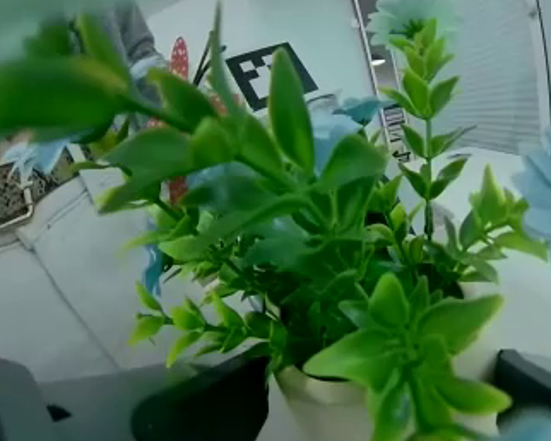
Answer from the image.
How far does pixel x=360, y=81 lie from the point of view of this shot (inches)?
86.1in
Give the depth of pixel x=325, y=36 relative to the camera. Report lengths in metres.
2.117m
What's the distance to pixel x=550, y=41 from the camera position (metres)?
0.268m
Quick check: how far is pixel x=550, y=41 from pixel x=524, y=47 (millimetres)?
87mm
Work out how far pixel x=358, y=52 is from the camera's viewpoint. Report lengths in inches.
82.6in
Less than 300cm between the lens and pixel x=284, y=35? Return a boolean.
True
